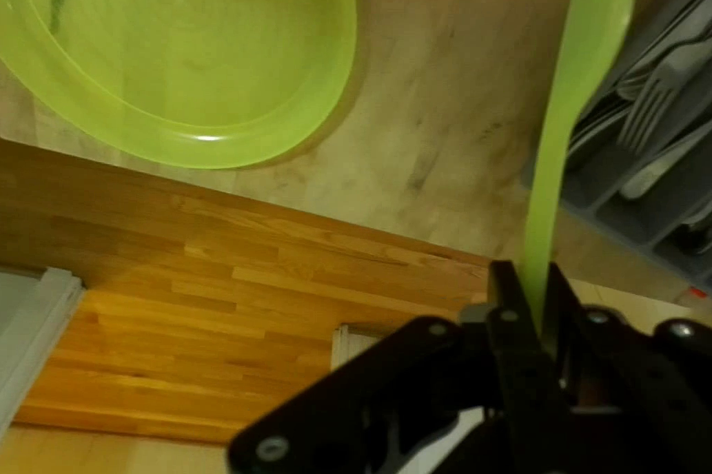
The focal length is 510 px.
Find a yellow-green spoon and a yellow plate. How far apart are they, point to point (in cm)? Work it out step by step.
Yellow-green spoon: at (560, 137), depth ≈ 13.8 cm
Yellow plate: at (191, 140), depth ≈ 31.7 cm
Offset in the image plane ≈ 18.8 cm
Depth offset = 31.7 - 13.8 = 17.9 cm
Straight-line distance = √(offset in the image plane² + depth offset²) = √(18.8² + 17.9²) = 26.0 cm
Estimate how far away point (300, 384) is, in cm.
216.2
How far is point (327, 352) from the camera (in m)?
2.03
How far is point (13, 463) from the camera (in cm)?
207.0
